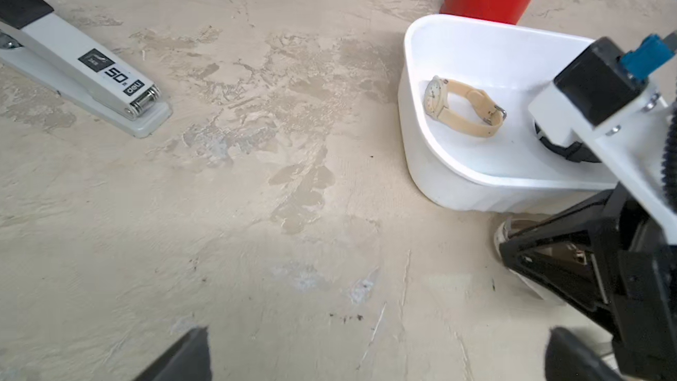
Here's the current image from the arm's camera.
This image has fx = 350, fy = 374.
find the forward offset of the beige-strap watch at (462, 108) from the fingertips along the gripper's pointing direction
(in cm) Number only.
25.1
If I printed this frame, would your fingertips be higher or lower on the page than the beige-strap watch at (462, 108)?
Lower.
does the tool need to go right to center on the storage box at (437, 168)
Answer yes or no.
Yes.
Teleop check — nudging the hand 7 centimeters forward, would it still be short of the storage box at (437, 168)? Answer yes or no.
Yes.
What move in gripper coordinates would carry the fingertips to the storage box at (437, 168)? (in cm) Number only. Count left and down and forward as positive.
-3.8, 2.9, 13.9
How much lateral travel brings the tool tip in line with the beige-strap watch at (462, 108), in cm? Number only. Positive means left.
-8.0
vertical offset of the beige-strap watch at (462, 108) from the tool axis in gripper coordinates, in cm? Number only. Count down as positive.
3.2
